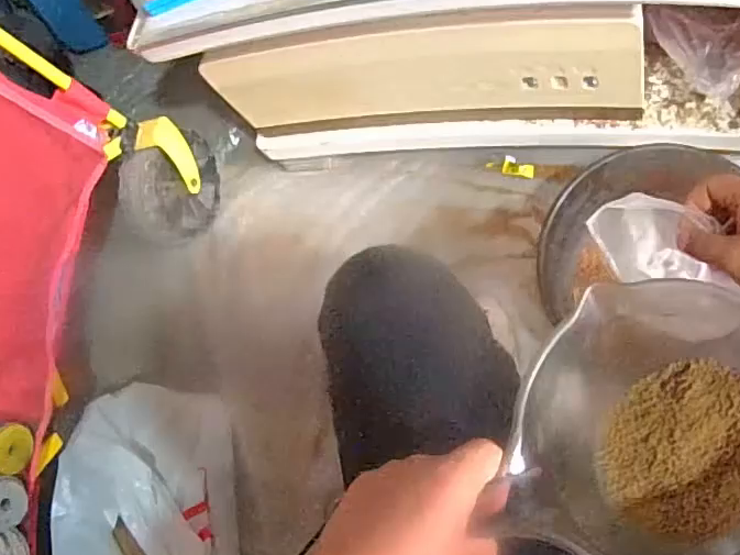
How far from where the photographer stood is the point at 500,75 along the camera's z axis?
0.852 m

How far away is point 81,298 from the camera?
133.4cm

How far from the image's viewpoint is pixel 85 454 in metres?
0.930

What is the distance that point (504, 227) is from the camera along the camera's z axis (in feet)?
3.246

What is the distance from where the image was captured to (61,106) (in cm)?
90.7

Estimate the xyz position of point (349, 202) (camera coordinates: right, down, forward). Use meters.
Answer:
(-0.035, -0.128, 1.148)

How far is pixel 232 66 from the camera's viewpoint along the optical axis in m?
0.921

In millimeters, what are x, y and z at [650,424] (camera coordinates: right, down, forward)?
(179, 91, 396)

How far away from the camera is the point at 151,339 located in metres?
1.245

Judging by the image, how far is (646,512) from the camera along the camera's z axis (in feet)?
1.236

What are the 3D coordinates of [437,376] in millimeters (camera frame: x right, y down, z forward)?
(48, 70, 473)

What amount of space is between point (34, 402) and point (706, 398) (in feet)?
2.534

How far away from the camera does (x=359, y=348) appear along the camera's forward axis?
49.1cm
